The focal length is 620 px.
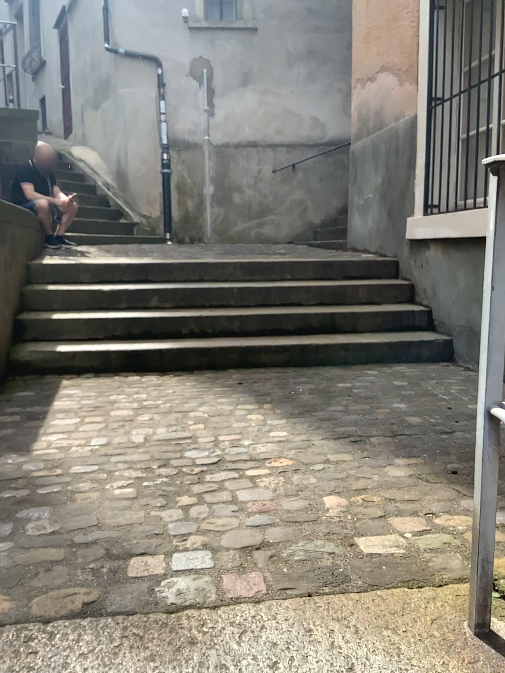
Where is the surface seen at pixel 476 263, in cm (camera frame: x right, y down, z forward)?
(128, -42, 357)

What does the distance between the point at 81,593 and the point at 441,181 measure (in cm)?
368

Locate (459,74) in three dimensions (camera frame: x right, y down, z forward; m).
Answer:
(1.33, -1.69, 4.02)

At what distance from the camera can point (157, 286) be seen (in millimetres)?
4458

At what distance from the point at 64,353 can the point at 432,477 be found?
234 centimetres

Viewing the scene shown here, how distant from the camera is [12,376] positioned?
3.44m

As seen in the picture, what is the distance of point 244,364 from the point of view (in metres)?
3.73

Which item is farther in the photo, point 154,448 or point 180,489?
point 154,448

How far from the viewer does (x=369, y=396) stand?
10.1 feet

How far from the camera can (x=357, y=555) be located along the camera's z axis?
1517 mm

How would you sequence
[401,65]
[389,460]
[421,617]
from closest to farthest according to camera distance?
[421,617]
[389,460]
[401,65]

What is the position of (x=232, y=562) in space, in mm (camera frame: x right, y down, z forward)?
(-47, 536, 1489)

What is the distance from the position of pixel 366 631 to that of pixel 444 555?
388 millimetres

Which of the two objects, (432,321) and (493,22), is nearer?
(493,22)

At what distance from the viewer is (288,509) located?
70.2 inches

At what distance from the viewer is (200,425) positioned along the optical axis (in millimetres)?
2620

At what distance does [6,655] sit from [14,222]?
283 cm

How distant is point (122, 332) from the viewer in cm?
392

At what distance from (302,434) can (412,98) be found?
122 inches

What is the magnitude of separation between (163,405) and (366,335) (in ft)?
5.40

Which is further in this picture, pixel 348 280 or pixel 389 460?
pixel 348 280

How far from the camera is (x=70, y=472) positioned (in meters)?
2.08

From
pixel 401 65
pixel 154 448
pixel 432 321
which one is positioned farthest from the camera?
pixel 401 65
